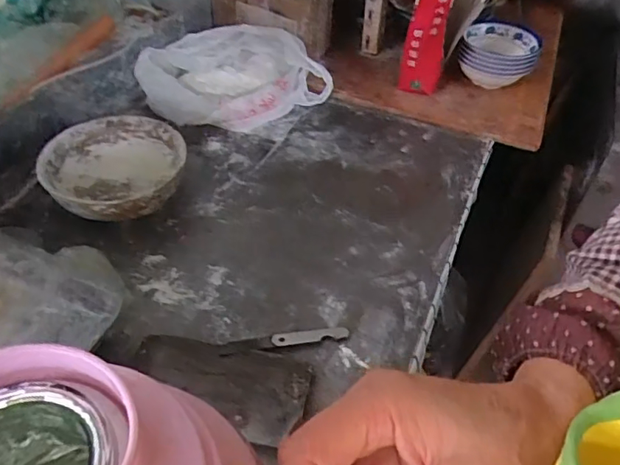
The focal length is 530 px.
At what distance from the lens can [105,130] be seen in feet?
2.581

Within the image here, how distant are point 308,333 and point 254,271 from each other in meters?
0.119

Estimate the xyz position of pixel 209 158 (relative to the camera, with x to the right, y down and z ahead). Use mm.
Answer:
(-160, -117, 839)

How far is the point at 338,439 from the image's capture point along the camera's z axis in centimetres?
20.6

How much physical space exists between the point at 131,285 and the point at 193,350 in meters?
0.129

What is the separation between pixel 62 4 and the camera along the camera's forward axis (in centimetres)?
76.6

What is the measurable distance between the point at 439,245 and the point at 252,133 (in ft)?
1.222

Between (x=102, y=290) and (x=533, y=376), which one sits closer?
(x=533, y=376)

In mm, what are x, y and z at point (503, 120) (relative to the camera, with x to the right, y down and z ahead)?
(346, -200, 941)

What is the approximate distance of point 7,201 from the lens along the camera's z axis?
0.737 meters

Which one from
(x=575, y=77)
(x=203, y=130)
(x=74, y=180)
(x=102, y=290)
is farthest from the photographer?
(x=575, y=77)

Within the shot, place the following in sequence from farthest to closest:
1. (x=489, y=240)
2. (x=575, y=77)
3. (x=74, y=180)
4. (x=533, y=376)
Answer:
(x=489, y=240) → (x=575, y=77) → (x=74, y=180) → (x=533, y=376)

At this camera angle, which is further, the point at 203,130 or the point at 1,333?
the point at 203,130

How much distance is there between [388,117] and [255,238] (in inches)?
15.10

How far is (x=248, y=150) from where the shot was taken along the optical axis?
0.856m

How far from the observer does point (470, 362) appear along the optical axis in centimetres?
130.0

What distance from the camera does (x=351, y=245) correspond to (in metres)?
0.721

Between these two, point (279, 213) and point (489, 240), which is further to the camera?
point (489, 240)

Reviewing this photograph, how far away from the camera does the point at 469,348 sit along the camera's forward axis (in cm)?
130.2

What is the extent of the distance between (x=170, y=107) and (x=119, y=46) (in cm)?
11.9

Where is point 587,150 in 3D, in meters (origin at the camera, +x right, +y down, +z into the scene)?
(0.755, -0.222, 1.429)

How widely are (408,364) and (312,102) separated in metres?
0.537

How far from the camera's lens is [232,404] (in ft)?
1.746
